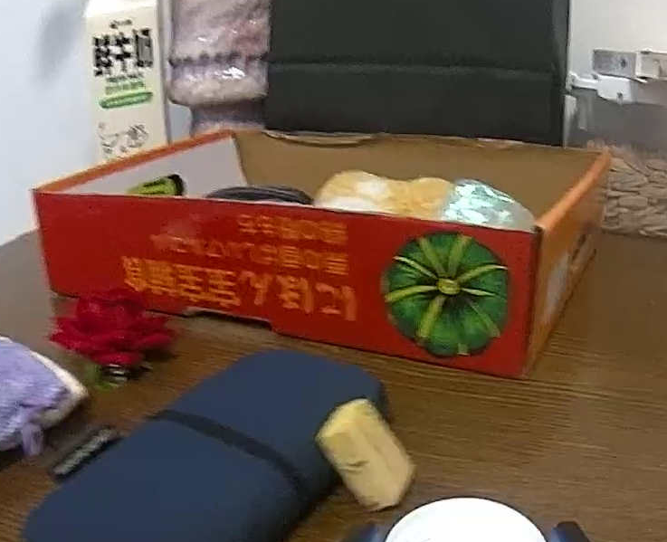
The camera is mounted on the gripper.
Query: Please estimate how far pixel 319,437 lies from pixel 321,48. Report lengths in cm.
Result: Somewhere around 42.2 centimetres.
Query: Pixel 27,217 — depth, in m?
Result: 0.951 metres.
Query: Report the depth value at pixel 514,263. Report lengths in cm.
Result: Close to 26.5 centimetres.
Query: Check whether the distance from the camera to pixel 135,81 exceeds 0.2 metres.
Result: Yes.
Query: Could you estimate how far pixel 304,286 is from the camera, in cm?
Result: The camera is 32.1 centimetres from pixel 304,286.
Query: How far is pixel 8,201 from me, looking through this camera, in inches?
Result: Close to 37.7 inches.
